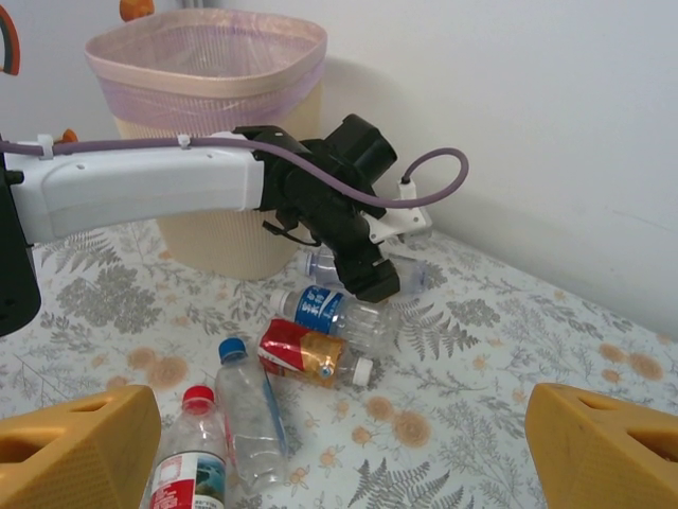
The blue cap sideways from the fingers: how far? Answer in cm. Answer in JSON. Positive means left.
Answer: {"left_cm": 12.5}
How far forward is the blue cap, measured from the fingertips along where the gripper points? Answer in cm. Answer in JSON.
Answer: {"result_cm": 31.3}
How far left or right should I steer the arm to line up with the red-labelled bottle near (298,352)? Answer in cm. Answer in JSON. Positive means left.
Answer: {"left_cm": 4.7}
